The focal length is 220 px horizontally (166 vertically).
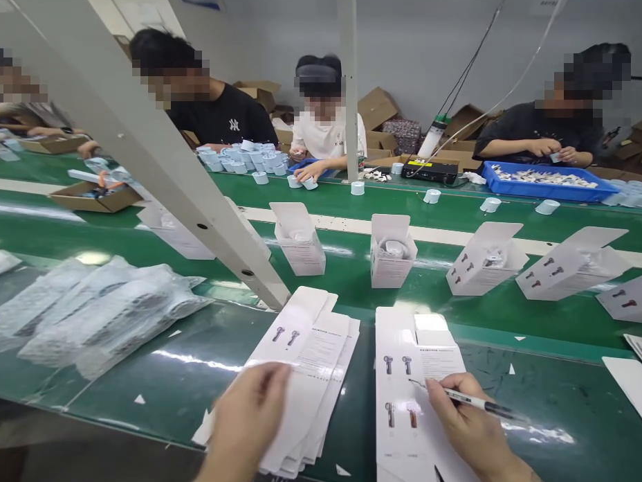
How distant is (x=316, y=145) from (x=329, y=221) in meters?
0.755

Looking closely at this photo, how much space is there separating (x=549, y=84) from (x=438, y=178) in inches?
29.59

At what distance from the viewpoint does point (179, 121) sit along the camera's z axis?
1438 mm

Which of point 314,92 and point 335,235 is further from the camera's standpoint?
point 314,92

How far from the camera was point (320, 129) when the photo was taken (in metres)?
1.135

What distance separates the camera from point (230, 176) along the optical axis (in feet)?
4.502

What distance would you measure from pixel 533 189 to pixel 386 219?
835 millimetres

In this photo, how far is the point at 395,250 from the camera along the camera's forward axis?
40.7 cm

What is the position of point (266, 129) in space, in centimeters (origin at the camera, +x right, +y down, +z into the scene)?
(-29.6, -83.9, 133.7)

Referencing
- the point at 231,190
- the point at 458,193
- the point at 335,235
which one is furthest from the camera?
the point at 231,190

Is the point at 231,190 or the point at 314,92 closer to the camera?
the point at 314,92

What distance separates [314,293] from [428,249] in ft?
4.915

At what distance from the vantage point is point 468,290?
438mm

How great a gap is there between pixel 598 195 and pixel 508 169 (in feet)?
1.240

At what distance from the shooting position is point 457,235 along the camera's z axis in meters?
0.619

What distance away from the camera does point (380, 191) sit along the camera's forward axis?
880mm

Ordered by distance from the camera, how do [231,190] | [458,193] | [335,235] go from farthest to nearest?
[231,190], [458,193], [335,235]

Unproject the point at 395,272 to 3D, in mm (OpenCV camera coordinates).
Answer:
(155, 88, 437)

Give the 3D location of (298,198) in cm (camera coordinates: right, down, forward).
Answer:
(-9.0, -25.1, 101.5)

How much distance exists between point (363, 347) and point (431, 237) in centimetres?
44.7

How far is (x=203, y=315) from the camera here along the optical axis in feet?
1.767

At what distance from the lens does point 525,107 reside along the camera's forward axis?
0.828m
